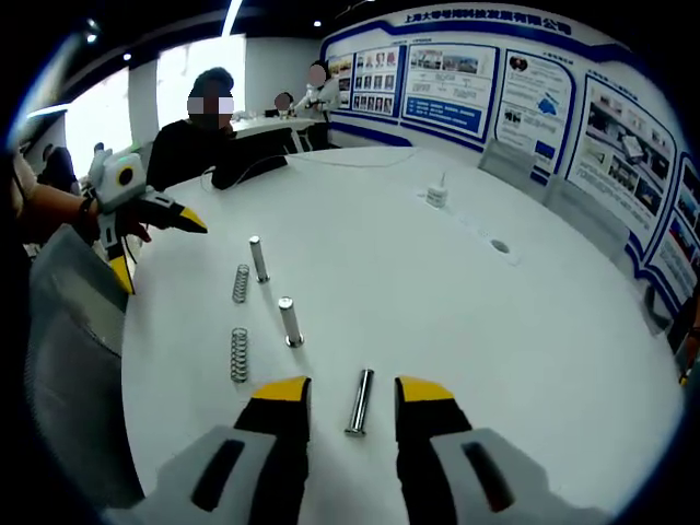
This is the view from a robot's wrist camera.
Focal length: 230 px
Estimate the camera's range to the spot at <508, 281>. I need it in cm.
The depth is 29.5 cm.

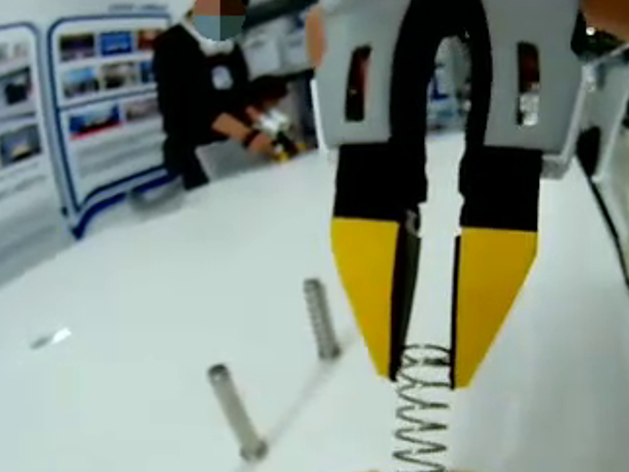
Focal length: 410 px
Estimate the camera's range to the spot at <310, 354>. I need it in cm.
The depth is 29.4 cm.

